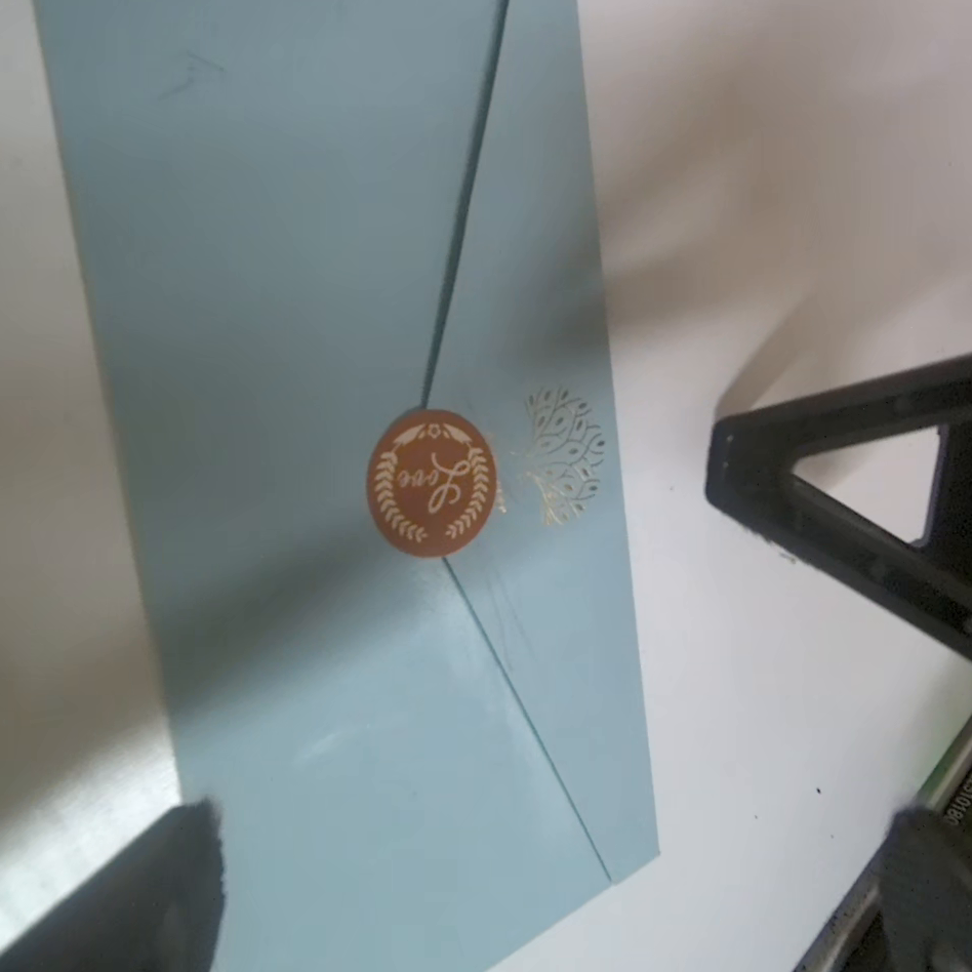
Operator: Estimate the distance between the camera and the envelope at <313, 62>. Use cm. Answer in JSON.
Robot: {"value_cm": 12.9}
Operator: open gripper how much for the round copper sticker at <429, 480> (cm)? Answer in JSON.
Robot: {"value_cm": 2.9}
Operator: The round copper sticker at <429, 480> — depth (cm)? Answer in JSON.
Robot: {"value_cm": 14.8}
